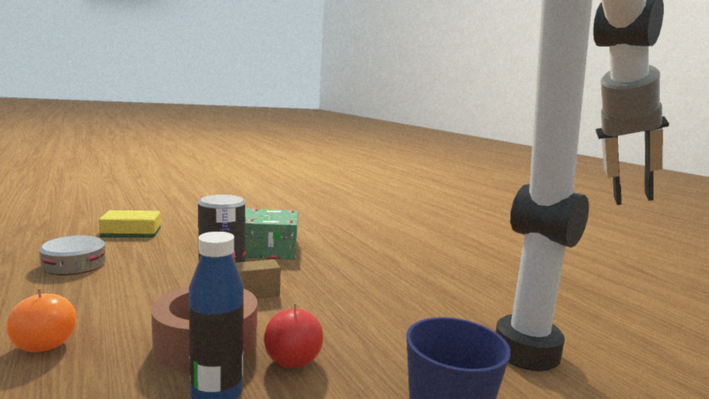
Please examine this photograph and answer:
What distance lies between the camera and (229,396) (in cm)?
43.8

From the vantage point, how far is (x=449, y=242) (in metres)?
0.950

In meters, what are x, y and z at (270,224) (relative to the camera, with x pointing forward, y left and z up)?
(0.786, 0.139, -0.041)

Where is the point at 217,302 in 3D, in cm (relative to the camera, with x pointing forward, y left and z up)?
(41.0, 11.8, -8.8)

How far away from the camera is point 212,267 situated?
1.348ft

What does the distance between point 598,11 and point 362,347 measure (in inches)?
19.62

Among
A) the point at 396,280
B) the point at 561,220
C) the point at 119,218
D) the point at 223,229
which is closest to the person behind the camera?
the point at 561,220

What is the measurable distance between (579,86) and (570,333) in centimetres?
33.0

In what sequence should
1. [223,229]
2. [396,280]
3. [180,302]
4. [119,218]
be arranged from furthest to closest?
[119,218] → [396,280] → [223,229] → [180,302]

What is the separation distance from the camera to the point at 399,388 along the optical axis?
47.7cm

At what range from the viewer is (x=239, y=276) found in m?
0.430

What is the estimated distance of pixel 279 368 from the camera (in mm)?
497

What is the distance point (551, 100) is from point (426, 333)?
249 mm

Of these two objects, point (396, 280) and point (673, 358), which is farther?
point (396, 280)

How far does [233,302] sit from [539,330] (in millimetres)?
333

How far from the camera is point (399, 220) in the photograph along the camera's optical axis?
1.085 m

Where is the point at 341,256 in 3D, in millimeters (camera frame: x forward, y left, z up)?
(835, 23, -99)

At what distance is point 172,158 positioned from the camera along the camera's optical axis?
1679 millimetres

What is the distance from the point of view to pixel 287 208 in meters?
1.123

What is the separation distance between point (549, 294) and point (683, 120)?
2.184m

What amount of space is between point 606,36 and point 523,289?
1.091 feet

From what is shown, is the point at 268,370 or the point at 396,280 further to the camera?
the point at 396,280

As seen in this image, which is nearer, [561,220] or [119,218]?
[561,220]
